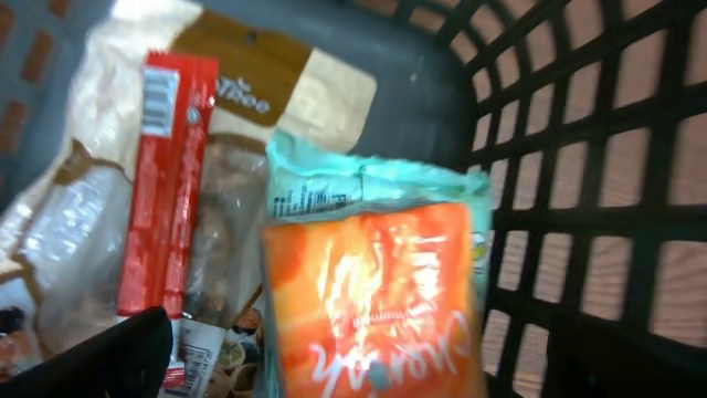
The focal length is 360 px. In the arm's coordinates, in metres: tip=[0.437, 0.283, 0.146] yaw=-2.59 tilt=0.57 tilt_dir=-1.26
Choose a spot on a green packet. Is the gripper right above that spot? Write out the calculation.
Green packet: at (325, 181)
Going straight down, the gripper lands at: (351, 327)
Error right in the image ≈ -0.007 m
Error up in the image ≈ 0.040 m
Image right, in the arm's axes = (cos(yaw), sin(yaw)) = (cos(-2.59), sin(-2.59)) = (-0.852, -0.524)
Image up, in the arm's axes = (-sin(yaw), cos(yaw)) = (0.524, -0.852)
Move = error right * image right + error up * image up = -0.007 * (-0.852, -0.524) + 0.040 * (0.524, -0.852) = (0.027, -0.030) m
Goal = tip + move = (0.437, 0.283) + (0.027, -0.030) = (0.464, 0.253) m
Distance to move = sqrt(0.027^2 + (-0.030)^2) = 0.040 m
Lined up (within 0.02 m)? 0.040 >= 0.02, so no
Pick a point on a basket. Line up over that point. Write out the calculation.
Basket: at (544, 92)
Going straight down, the gripper lands at: (351, 327)
Error right in the image ≈ 0.097 m
Error up in the image ≈ 0.092 m
Image right, in the arm's axes = (cos(yaw), sin(yaw)) = (cos(-2.59), sin(-2.59)) = (-0.852, -0.524)
Image up, in the arm's axes = (-sin(yaw), cos(yaw)) = (0.524, -0.852)
Move = error right * image right + error up * image up = 0.097 * (-0.852, -0.524) + 0.092 * (0.524, -0.852) = (-0.034, -0.129) m
Goal = tip + move = (0.437, 0.283) + (-0.034, -0.129) = (0.403, 0.154) m
Distance to move = sqrt((-0.034)^2 + (-0.129)^2) = 0.133 m
Lined up before moving (within 0.02 m)? 0.133 >= 0.02, so no
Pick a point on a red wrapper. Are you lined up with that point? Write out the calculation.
Red wrapper: at (180, 75)
Going straight down, the gripper lands at: (351, 327)
Error right in the image ≈ -0.072 m
Error up in the image ≈ 0.100 m
Image right, in the arm's axes = (cos(yaw), sin(yaw)) = (cos(-2.59), sin(-2.59)) = (-0.852, -0.524)
Image up, in the arm's axes = (-sin(yaw), cos(yaw)) = (0.524, -0.852)
Move = error right * image right + error up * image up = -0.072 * (-0.852, -0.524) + 0.100 * (0.524, -0.852) = (0.114, -0.047) m
Goal = tip + move = (0.437, 0.283) + (0.114, -0.047) = (0.551, 0.236) m
Distance to move = sqrt(0.114^2 + (-0.047)^2) = 0.123 m
Lined up (within 0.02 m)? 0.123 >= 0.02, so no
